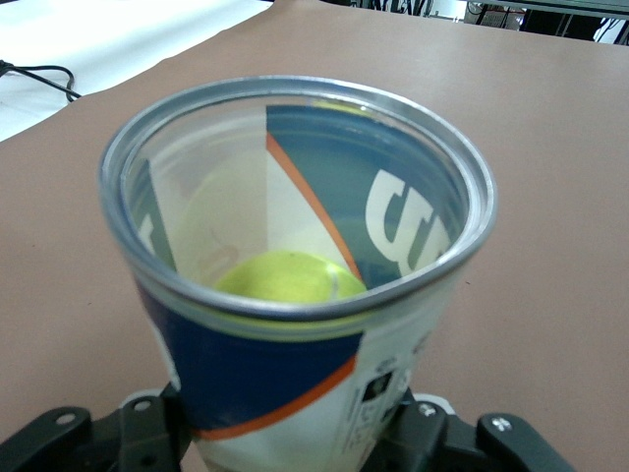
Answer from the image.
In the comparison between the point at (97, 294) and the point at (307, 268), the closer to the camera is the point at (307, 268).
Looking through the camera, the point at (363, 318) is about 76 millimetres away.
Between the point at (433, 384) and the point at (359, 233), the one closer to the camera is the point at (359, 233).
